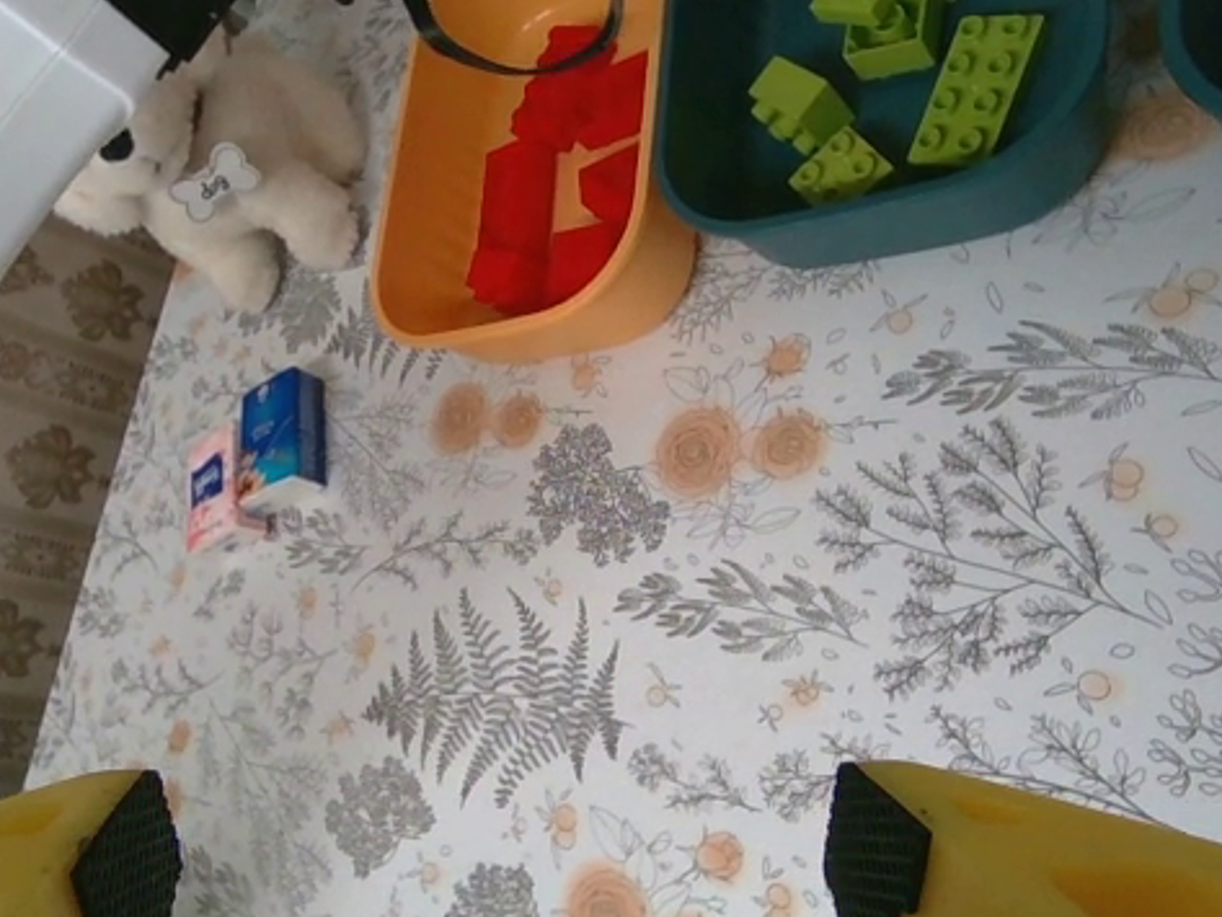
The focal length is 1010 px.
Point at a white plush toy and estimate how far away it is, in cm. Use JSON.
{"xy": [238, 156], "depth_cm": 59.6}
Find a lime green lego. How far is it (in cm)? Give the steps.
Position in the image: (990, 52)
Edge pixels: (947, 163), (1005, 16)
Span in the image = √((1005 − 947)² + (163 − 16)²) = 158 px
True span ≈ 6.2 cm
Depth = focal length × true span ÷ span in the image = 1010 × 6.2 ÷ 158 = 39.6 cm
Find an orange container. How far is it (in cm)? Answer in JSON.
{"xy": [497, 1], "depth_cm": 56.2}
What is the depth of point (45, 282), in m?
0.80
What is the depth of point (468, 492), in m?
0.52
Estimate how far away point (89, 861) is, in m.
0.07
